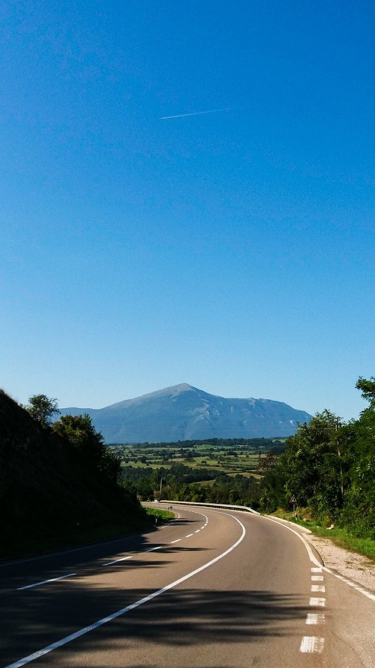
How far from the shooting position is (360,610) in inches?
369

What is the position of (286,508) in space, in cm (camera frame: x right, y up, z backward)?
(1315, -2335, -6869)

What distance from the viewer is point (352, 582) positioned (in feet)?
42.5

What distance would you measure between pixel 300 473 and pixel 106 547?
131 feet

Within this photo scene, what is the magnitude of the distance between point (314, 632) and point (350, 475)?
88.6 ft

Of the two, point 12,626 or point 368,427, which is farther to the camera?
point 368,427

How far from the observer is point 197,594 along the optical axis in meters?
10.5

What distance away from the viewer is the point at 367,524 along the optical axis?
24.6m

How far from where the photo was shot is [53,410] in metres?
64.9

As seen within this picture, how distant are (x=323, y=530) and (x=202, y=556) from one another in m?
17.9

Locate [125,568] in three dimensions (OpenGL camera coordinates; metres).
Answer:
(-1.72, -6.54, -14.36)

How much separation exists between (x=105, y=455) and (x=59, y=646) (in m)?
44.2

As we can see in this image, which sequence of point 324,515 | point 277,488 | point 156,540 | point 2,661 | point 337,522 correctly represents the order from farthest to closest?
point 277,488, point 324,515, point 337,522, point 156,540, point 2,661

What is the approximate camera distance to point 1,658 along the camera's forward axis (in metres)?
5.92

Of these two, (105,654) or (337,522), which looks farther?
(337,522)

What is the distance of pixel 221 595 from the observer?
410 inches

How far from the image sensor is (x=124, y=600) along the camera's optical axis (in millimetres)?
9591

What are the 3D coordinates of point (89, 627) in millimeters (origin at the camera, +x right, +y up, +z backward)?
(-1413, -4233, -7426)

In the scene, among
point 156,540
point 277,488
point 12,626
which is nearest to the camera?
point 12,626

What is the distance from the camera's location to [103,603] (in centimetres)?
929

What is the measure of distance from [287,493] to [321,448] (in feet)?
31.1

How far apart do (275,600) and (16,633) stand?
5172 mm
